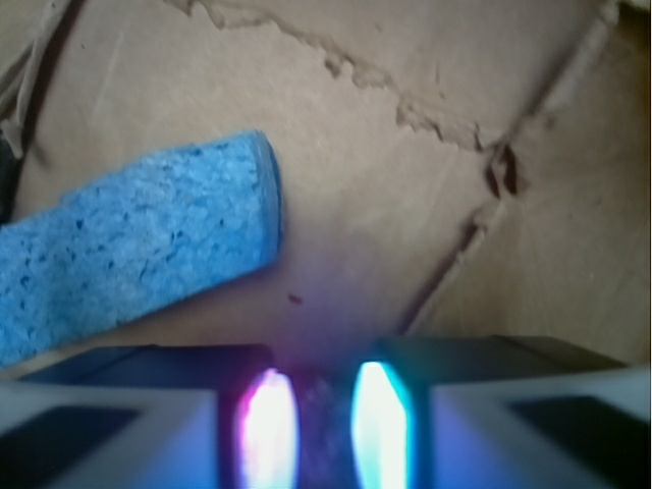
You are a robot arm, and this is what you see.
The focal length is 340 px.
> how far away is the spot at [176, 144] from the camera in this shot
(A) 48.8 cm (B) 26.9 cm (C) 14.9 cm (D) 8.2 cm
D
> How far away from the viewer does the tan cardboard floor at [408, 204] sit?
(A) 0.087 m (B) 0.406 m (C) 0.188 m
A
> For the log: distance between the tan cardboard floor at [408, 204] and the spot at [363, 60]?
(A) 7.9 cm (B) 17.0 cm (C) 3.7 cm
C
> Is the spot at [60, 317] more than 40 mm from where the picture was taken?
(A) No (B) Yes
B
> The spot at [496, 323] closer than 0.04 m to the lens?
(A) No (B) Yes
A
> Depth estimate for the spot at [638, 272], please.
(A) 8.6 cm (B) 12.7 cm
A
